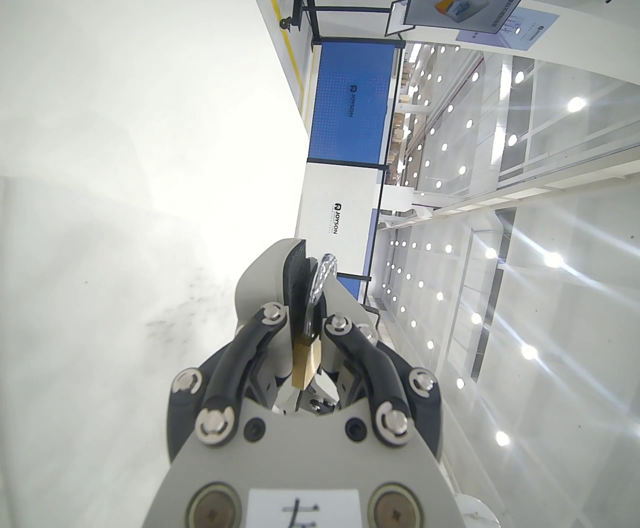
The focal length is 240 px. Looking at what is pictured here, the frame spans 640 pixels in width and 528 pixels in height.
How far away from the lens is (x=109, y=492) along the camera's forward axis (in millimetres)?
158

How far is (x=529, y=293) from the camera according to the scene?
3.791 meters

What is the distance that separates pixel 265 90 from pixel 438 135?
23.327 feet

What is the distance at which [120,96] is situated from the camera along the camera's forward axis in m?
0.126

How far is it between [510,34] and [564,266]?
3.191 metres

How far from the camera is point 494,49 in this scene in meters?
2.557

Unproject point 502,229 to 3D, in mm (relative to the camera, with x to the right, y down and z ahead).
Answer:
(3681, -652, 4459)

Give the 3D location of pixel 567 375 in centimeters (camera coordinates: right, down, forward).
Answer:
(368.5, 161.6, 311.6)

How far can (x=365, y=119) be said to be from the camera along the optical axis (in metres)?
2.845

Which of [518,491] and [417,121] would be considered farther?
[417,121]

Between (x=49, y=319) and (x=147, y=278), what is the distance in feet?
0.211

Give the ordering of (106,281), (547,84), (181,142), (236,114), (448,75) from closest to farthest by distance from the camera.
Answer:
(106,281) < (181,142) < (236,114) < (547,84) < (448,75)

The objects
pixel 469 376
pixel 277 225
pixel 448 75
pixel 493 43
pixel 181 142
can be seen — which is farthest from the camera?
pixel 448 75

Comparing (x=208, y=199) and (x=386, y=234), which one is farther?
(x=386, y=234)

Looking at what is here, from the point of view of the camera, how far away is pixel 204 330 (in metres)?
0.262

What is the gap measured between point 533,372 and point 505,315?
100.3 cm

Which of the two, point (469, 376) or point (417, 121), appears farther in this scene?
point (417, 121)

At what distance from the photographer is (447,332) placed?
213.39 inches

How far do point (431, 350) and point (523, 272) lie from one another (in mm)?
2854

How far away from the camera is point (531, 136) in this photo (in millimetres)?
3764

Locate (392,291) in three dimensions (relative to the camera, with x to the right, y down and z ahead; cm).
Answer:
(246.1, 83.8, 724.3)

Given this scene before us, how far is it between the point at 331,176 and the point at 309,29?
1.671 meters

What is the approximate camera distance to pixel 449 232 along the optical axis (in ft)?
18.201
